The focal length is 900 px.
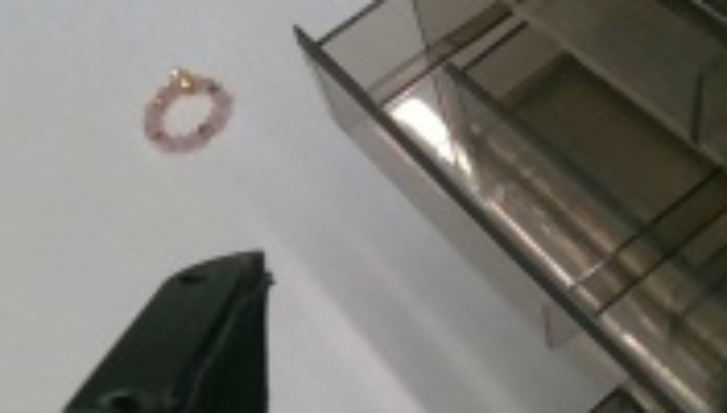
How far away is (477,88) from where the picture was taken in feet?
0.678

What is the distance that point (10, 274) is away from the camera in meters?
0.265

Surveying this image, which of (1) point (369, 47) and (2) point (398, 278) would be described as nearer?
(1) point (369, 47)

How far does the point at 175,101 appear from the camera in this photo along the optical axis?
283 millimetres

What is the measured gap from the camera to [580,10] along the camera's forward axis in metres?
0.147

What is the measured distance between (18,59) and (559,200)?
0.200 meters

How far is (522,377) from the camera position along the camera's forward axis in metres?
0.204

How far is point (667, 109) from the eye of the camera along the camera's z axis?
143mm

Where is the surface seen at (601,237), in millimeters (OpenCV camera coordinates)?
(54, 7, 202)

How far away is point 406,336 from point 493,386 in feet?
0.084

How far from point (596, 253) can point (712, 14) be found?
0.098 m

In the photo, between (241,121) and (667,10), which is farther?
(241,121)

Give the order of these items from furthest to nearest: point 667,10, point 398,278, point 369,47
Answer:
point 398,278, point 369,47, point 667,10

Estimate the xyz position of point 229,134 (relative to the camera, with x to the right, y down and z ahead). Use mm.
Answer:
(-39, -21, 270)

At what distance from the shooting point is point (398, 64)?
0.671 ft

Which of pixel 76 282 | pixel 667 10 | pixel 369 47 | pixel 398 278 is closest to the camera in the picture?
pixel 667 10

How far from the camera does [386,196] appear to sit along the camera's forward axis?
0.794 ft

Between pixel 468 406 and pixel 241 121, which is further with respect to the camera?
pixel 241 121

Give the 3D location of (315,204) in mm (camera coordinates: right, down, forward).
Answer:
(-12, 0, 247)

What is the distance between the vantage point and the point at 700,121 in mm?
137

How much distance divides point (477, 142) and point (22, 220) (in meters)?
0.141

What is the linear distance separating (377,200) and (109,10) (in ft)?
0.437

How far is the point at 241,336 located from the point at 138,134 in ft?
0.665
